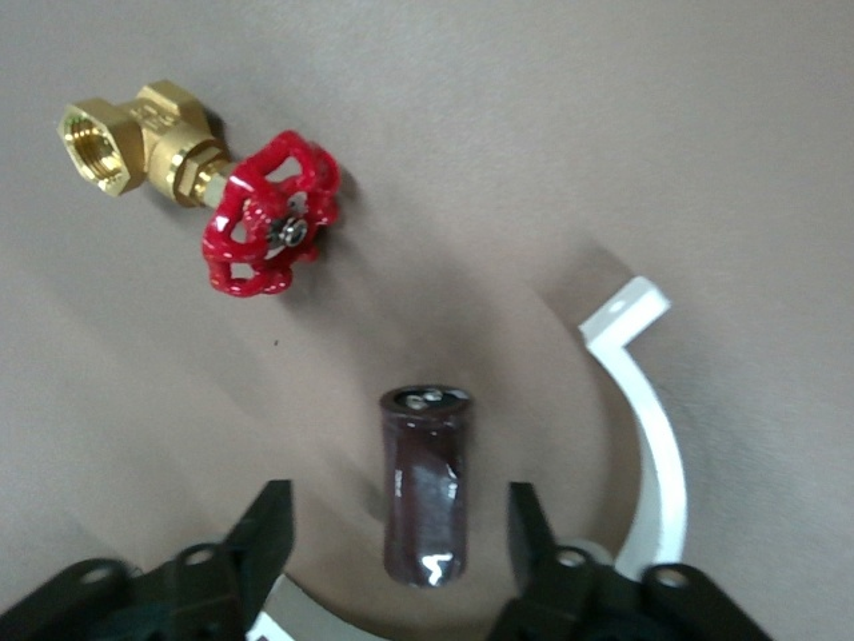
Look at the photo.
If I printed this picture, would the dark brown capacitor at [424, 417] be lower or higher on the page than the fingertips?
Higher.

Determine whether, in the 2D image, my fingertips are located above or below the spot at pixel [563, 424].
Below.

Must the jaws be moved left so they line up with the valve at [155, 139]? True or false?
True.

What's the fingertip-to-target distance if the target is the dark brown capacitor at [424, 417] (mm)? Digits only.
35

